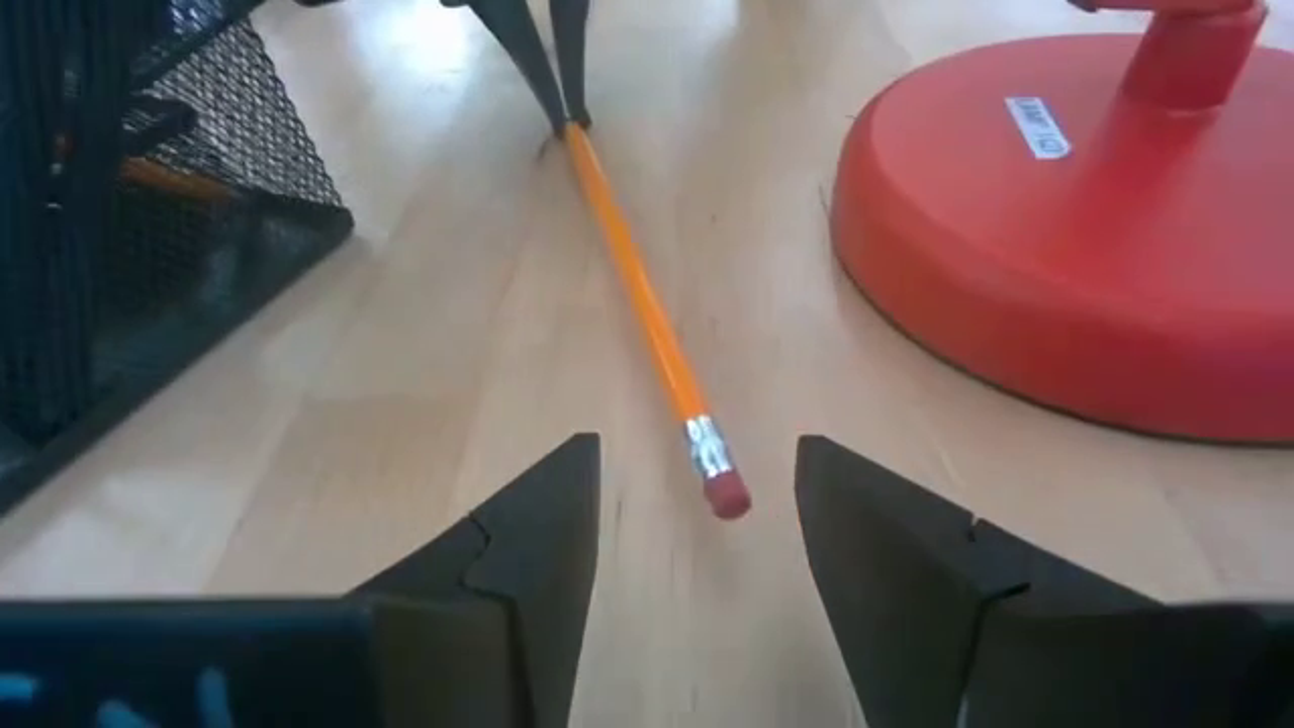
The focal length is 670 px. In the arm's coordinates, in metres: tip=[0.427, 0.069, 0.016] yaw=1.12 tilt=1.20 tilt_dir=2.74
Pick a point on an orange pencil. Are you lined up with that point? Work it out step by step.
Orange pencil: at (650, 322)
Where the gripper would land if lowered vertically: (717, 558)
Error right in the image ~ -0.012 m
Error up in the image ~ 0.062 m
Image right, in the arm's axes = (cos(yaw), sin(yaw)) = (cos(1.12), sin(1.12)) = (0.436, 0.900)
Image up, in the arm's axes = (-sin(yaw), cos(yaw)) = (-0.900, 0.436)
Move = error right * image right + error up * image up = -0.012 * (0.436, 0.900) + 0.062 * (-0.900, 0.436) = (-0.061, 0.016) m
Target = tip + move = (0.427, 0.069) + (-0.061, 0.016) = (0.366, 0.085) m
Length of the move = sqrt((-0.061)**2 + 0.016**2) = 0.063 m
Lined up (within 0.02 m)? 0.063 >= 0.02, so no
